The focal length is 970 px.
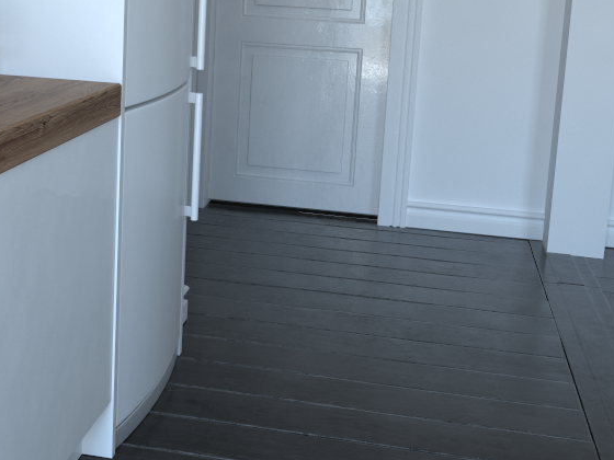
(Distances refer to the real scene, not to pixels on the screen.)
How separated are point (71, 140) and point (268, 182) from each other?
2.68m

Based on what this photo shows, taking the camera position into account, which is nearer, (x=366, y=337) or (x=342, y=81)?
(x=366, y=337)

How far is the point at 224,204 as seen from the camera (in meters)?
4.62

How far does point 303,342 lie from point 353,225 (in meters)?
1.38

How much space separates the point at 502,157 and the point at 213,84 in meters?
1.32

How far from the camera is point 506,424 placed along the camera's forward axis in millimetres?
2615

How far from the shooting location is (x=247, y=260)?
376 cm

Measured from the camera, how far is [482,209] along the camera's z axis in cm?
429

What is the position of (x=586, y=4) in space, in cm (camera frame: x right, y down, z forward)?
(110, -89, 383)

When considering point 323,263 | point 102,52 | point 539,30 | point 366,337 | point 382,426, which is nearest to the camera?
point 102,52

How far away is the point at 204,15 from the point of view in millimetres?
2554

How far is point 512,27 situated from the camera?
4.08 meters

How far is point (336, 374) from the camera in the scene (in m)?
2.83

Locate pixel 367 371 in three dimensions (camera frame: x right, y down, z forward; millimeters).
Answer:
(171, 401, 2862)

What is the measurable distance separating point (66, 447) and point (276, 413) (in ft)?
2.36

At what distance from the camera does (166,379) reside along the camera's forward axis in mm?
2662

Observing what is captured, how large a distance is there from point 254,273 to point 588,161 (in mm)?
1452

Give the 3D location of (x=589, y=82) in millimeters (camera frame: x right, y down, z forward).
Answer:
(1126, -593, 3911)

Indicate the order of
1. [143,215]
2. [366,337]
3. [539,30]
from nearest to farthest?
[143,215] → [366,337] → [539,30]

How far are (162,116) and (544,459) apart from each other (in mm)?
1236

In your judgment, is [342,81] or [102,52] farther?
[342,81]

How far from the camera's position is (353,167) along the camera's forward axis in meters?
4.39

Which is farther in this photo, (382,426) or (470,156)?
(470,156)
